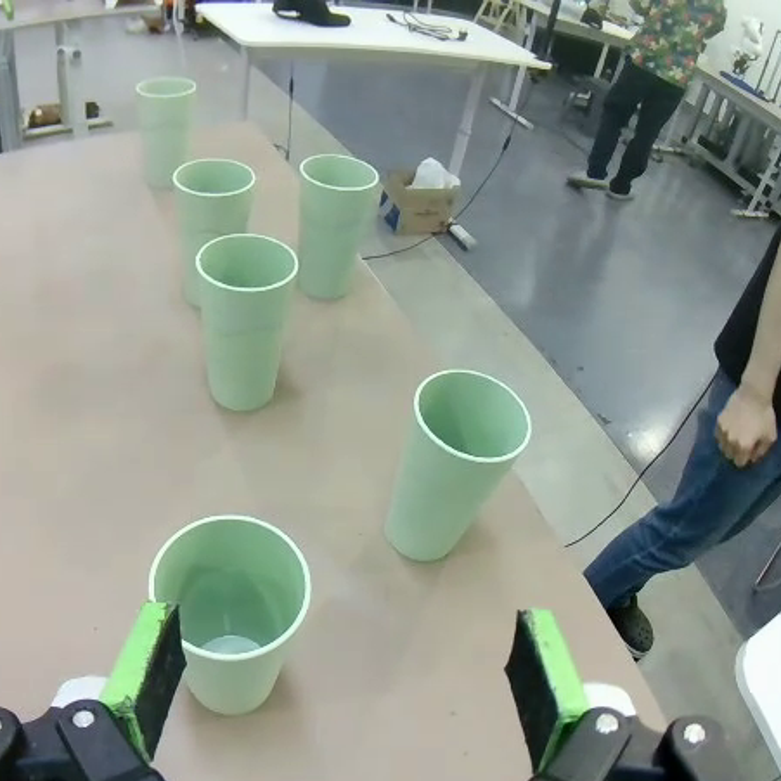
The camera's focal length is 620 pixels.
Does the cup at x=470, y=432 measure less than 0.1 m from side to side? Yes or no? yes
